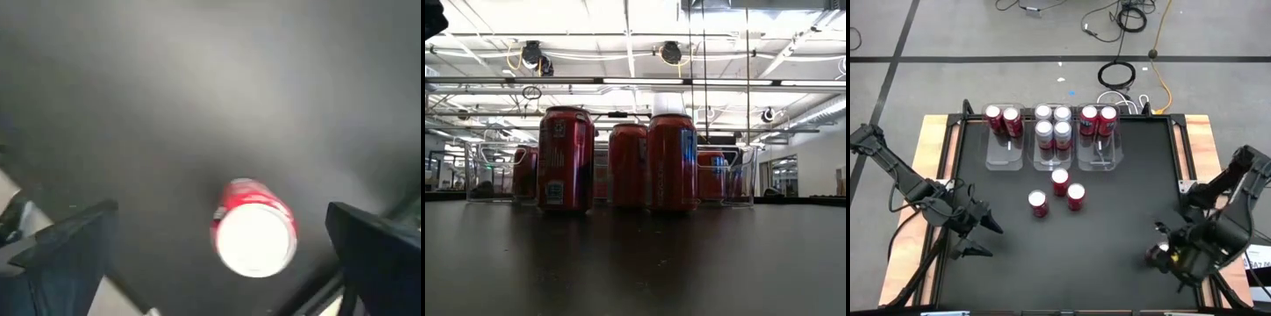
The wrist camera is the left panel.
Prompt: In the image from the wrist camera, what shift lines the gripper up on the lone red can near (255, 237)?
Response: Right: 1.2 inches, down: 2.7 inches.

